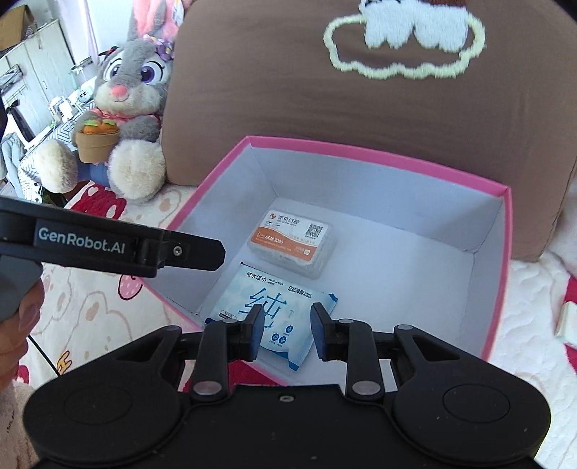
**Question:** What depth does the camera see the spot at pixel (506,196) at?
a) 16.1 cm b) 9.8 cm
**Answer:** a)

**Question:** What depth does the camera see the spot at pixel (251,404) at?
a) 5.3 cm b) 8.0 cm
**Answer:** a)

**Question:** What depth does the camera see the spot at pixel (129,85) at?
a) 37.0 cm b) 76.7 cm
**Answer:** a)

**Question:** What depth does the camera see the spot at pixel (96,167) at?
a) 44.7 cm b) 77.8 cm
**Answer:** a)

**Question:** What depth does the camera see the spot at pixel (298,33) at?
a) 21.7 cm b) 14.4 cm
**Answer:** a)

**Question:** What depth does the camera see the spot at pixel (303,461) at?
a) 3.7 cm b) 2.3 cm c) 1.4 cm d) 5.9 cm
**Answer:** a)

